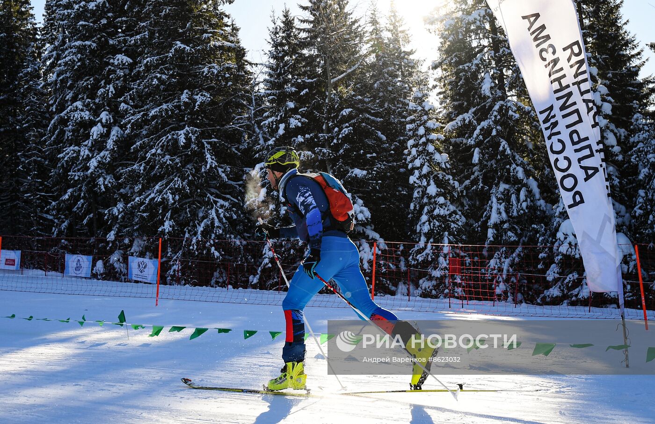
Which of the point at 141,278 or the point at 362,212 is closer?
the point at 141,278

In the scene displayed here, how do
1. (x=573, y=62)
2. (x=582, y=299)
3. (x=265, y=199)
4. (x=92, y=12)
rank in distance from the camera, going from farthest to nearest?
(x=92, y=12) → (x=265, y=199) → (x=582, y=299) → (x=573, y=62)

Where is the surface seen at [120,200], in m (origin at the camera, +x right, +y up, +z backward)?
(-9.47, 0.53, -22.50)

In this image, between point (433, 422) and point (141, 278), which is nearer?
point (433, 422)

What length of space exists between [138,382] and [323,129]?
1722cm

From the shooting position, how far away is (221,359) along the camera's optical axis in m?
5.23

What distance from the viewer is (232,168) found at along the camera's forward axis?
2106 centimetres

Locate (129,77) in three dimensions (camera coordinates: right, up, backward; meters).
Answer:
(-9.60, 6.54, -23.84)

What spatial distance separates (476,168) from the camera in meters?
19.9

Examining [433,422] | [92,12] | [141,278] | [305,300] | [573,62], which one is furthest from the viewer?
[92,12]

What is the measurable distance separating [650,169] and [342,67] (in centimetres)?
1232

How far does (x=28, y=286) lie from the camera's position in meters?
16.2

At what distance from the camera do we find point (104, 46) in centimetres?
2458

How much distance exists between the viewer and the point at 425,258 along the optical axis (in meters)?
19.0

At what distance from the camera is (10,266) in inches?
613

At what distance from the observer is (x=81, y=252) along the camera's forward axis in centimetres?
2453

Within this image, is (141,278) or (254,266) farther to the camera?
(254,266)

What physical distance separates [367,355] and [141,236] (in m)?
17.4

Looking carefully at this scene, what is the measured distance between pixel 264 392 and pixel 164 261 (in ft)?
55.9

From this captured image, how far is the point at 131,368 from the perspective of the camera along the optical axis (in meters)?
4.66

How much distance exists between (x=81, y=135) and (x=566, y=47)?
23802 millimetres

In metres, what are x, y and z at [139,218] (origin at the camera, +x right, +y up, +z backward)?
(-7.82, -0.28, -20.44)

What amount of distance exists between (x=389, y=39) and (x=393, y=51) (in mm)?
1408
